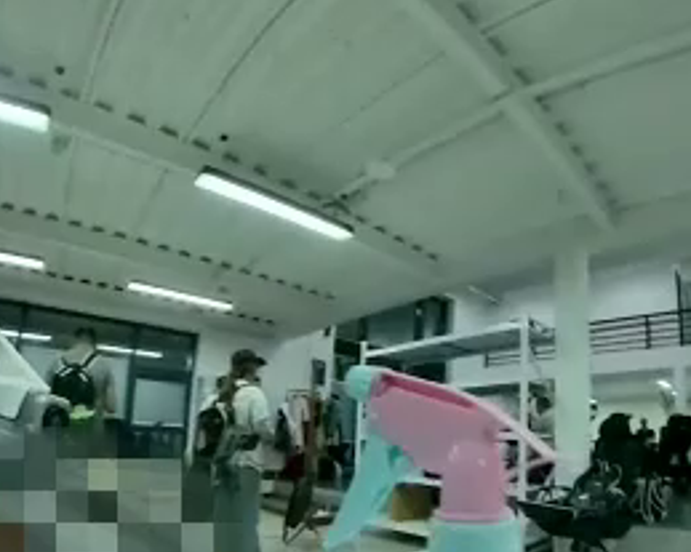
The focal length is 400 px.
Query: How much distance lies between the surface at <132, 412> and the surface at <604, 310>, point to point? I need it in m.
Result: 8.12 m
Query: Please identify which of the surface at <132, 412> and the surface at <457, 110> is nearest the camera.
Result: the surface at <457, 110>
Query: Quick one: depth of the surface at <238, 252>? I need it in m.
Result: 4.74 m
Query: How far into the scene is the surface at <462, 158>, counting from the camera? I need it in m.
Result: 2.91 m
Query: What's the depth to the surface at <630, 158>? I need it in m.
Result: 2.42 m
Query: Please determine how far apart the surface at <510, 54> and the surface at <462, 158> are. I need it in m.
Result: 0.93 m
